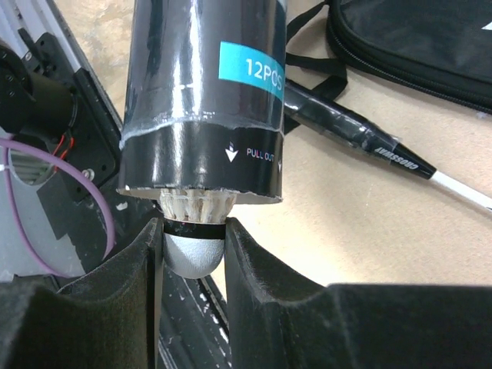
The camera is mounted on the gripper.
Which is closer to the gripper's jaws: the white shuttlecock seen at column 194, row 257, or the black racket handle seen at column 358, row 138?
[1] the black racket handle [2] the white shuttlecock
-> [2]
